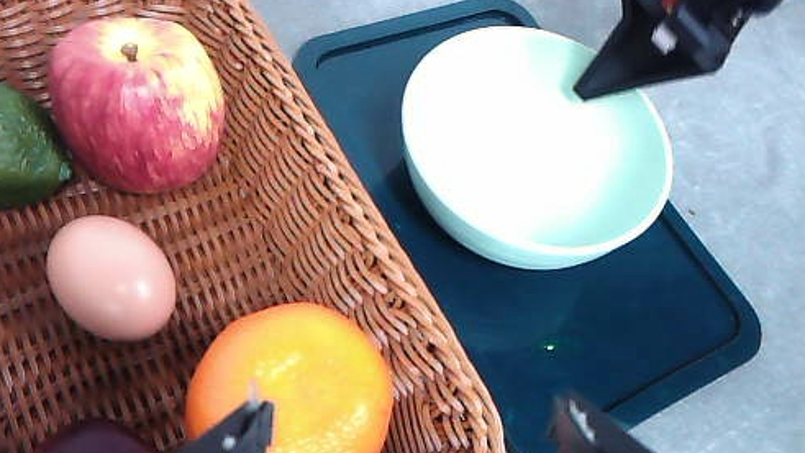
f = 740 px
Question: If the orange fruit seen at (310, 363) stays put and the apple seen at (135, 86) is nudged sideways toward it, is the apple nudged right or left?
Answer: right

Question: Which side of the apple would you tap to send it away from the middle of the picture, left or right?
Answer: right

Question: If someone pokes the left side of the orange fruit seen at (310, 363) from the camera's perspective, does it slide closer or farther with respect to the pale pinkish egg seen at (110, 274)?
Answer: farther

